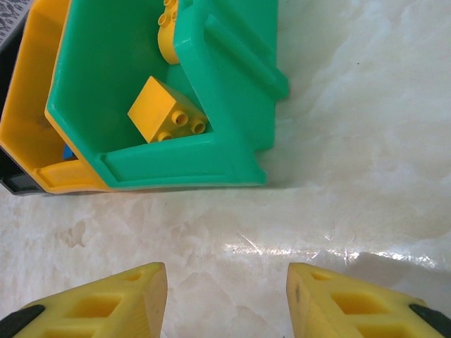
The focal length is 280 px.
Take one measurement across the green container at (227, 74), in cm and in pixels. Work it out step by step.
Physical span: about 13.6 cm
Edges: (51, 94), (287, 94)
Apparent span = 287 - 51 = 236 px
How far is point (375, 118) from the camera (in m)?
0.124
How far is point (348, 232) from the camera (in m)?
0.122
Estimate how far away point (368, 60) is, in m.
0.131
